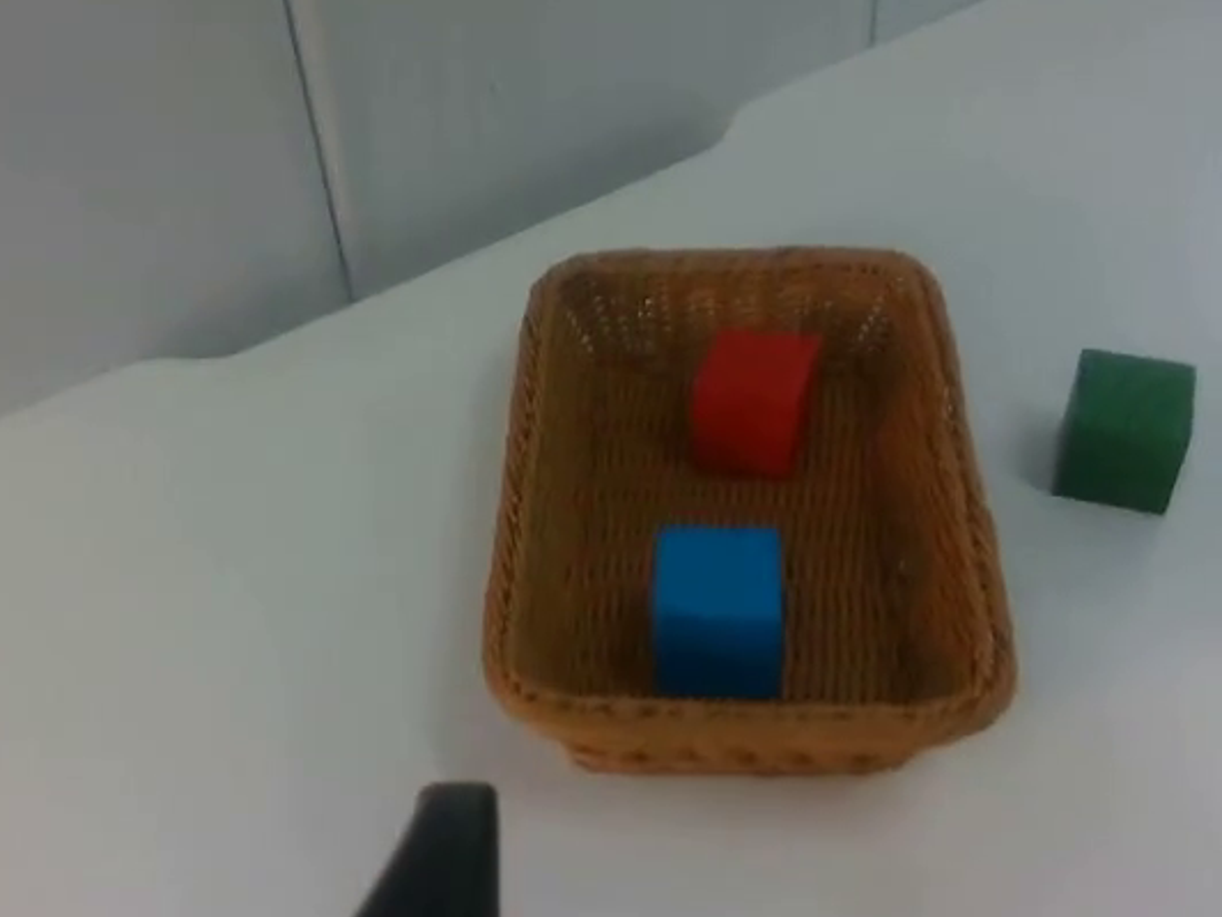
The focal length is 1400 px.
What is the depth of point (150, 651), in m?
0.631
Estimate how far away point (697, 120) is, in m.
0.902
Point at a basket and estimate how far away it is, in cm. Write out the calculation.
Location: (511, 580)
Edges: (499, 512), (988, 512)
Size in pixels = 988 − 499 = 489 px
Physical size ≈ 19.5 cm
Distance from the camera = focal length × physical size ÷ size in pixels = 1400 × 19.5 ÷ 489 = 55.8 cm
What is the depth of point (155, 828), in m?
0.566
